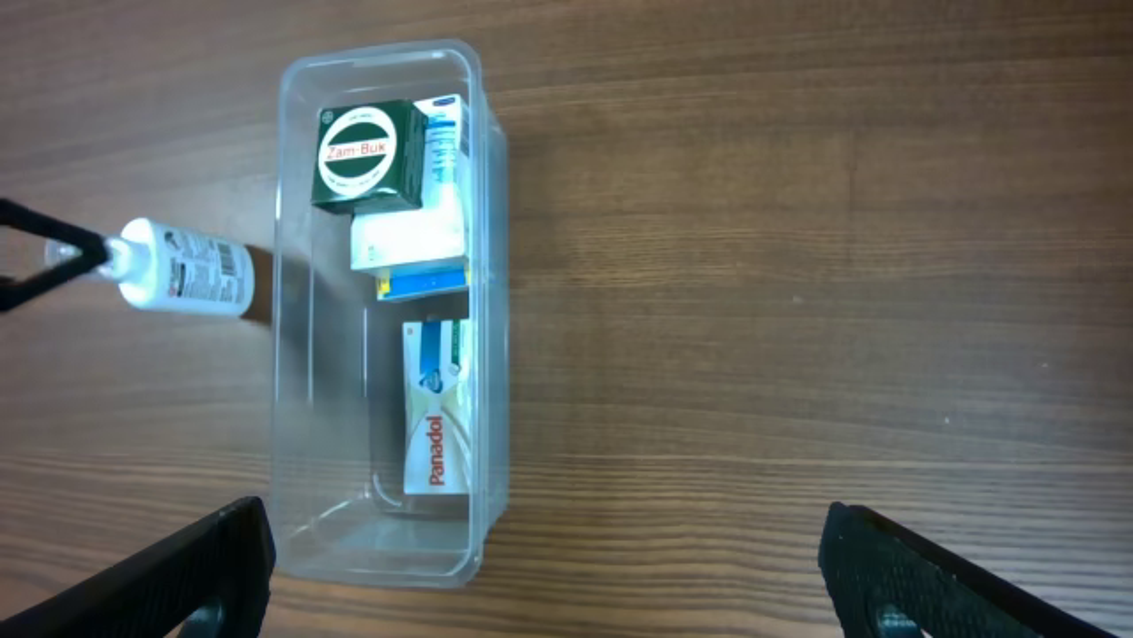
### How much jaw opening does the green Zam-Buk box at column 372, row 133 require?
~6.7 cm

